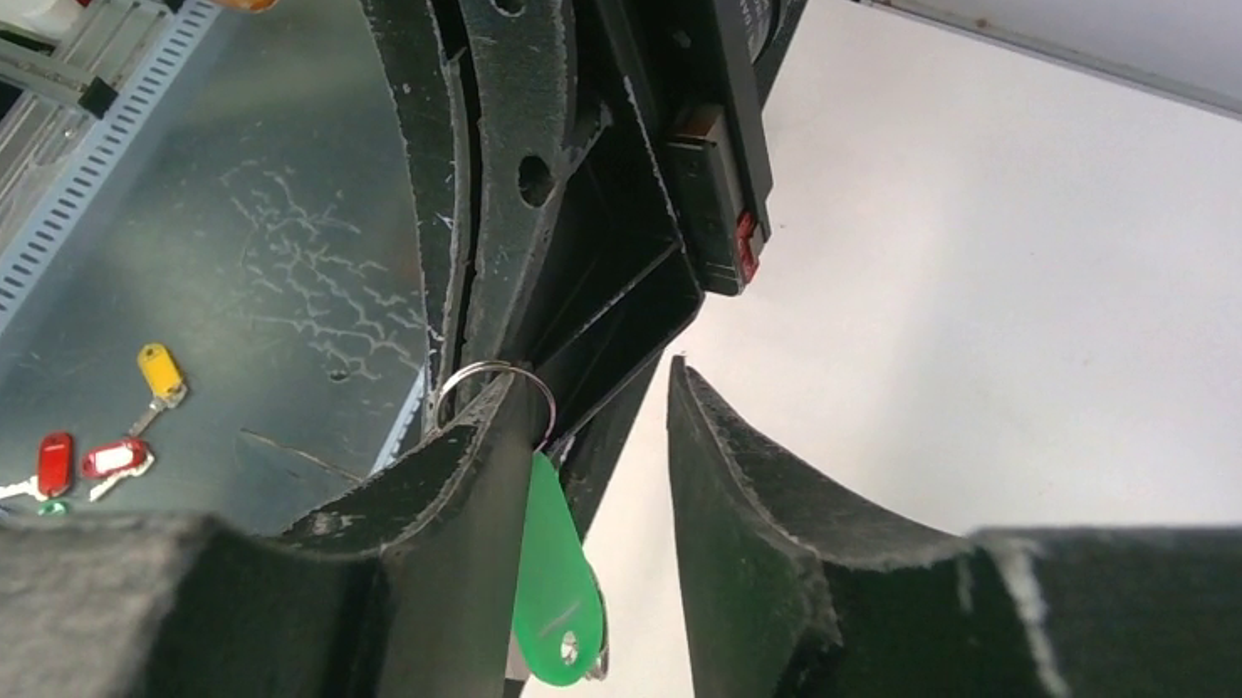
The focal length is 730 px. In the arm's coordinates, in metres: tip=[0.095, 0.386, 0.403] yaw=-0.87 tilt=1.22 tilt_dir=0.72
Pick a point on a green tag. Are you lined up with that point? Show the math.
Green tag: at (556, 623)
Where the gripper would land if lowered vertically: (602, 397)
Gap right in the image ≈ -0.011 m
Gap up in the image ≈ -0.051 m
Image right, in the arm's axes = (cos(yaw), sin(yaw)) = (cos(-0.87), sin(-0.87)) = (0.645, -0.764)
Image up, in the arm's axes = (-sin(yaw), cos(yaw)) = (0.764, 0.645)
Move = gap right × image right + gap up × image up = -0.011 × (0.645, -0.764) + (-0.051) × (0.764, 0.645) = (-0.046, -0.024) m
Goal = tip + move = (0.095, 0.386) + (-0.046, -0.024) = (0.049, 0.362) m
Length of the move = √((-0.046)² + (-0.024)²) = 0.052 m
Lined up (within 0.02 m)? 0.052 ≥ 0.02, so no
